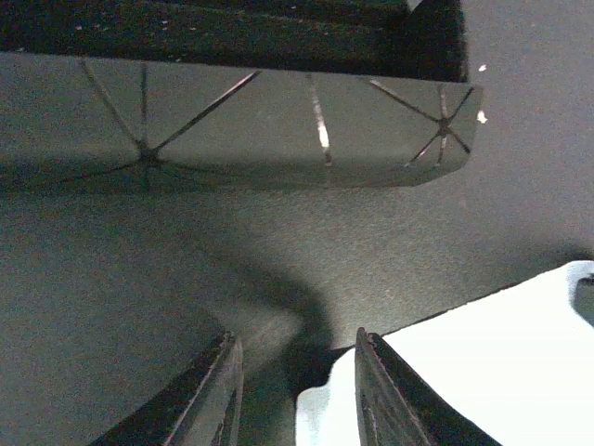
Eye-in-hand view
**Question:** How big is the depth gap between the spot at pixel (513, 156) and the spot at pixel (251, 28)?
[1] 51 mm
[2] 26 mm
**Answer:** 2

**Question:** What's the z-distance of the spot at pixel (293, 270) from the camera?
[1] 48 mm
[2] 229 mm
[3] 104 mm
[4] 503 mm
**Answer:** 3

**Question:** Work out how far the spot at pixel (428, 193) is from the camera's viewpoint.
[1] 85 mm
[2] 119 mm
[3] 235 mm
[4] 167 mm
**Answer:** 2

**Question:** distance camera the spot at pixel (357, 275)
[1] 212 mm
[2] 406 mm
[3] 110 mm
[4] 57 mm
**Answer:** 3

